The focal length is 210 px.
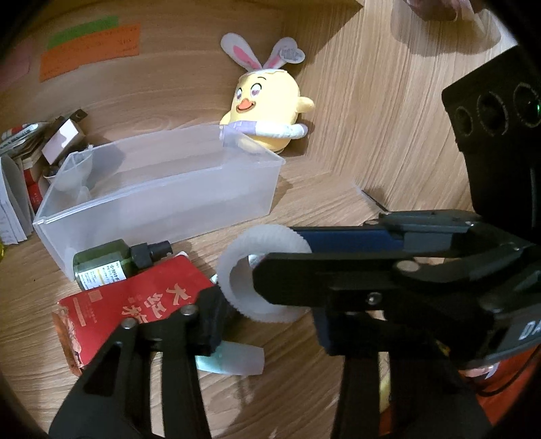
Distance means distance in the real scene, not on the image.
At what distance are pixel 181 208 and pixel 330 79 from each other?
354 mm

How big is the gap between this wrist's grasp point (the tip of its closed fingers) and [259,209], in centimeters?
12.4

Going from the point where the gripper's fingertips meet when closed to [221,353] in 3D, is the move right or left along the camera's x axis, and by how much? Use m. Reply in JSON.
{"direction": "left", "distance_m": 0.032}

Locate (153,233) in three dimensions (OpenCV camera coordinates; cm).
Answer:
(-11.2, 1.5, 17.7)

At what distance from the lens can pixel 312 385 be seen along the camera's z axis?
0.111 m

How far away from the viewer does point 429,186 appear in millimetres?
252

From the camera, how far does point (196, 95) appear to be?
0.359m

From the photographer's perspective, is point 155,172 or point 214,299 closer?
point 214,299

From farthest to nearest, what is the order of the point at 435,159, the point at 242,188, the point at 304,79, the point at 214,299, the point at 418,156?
the point at 304,79 → the point at 418,156 → the point at 435,159 → the point at 242,188 → the point at 214,299

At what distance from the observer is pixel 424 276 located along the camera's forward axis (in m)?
0.041

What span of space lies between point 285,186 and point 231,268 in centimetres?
26.1

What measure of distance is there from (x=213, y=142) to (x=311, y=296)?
0.311 meters

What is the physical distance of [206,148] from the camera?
0.314 metres

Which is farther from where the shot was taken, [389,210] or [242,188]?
[389,210]

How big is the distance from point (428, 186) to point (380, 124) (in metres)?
0.127

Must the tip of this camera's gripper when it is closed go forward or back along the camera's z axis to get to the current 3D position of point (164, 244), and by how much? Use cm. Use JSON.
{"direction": "forward", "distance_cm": 3.4}

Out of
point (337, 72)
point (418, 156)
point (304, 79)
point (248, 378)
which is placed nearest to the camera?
point (248, 378)

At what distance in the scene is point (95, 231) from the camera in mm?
132

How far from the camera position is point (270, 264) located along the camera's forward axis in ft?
0.213

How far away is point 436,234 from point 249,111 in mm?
343

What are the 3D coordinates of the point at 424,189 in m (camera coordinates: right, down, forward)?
(0.244, -0.045, 0.261)

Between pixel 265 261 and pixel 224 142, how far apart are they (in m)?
0.302

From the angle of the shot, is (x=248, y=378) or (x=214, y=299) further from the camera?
(x=248, y=378)

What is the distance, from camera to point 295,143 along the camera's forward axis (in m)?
0.452

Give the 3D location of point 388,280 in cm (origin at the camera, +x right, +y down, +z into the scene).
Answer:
(3.5, 1.8, 5.2)

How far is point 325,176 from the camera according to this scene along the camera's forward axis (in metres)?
0.376

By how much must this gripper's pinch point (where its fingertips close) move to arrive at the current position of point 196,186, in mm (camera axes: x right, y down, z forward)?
(-64, -62, 43)
